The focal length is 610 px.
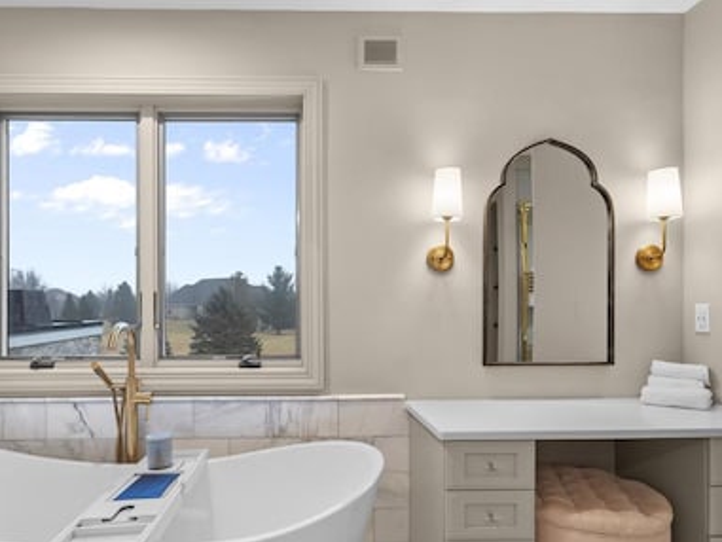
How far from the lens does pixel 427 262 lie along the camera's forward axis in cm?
255

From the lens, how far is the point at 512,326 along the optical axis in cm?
258

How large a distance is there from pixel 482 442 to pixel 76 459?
160cm

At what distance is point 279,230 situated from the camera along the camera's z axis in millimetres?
2712

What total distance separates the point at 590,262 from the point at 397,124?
3.23 ft

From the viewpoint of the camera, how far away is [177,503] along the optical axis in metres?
1.73

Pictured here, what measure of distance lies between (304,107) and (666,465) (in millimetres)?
1942

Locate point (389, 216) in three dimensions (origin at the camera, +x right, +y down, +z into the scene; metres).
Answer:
(0.11, -0.22, 2.54)

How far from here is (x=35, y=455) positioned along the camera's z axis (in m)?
2.28

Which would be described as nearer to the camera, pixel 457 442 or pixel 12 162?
pixel 457 442

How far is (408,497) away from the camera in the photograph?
2.45 m

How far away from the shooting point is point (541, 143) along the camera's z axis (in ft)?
8.64

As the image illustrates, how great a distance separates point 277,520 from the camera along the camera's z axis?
2.08 meters

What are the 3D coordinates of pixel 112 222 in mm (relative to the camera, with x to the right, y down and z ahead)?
(-1095, -211, 2599)

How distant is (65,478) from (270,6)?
78.0 inches

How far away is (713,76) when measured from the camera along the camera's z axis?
2571 millimetres

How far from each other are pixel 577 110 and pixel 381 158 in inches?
33.0

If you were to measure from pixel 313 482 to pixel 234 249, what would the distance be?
3.64 feet

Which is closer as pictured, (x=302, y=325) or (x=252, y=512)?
(x=252, y=512)

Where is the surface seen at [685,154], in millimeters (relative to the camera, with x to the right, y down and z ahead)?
(1331, -475, 2717)
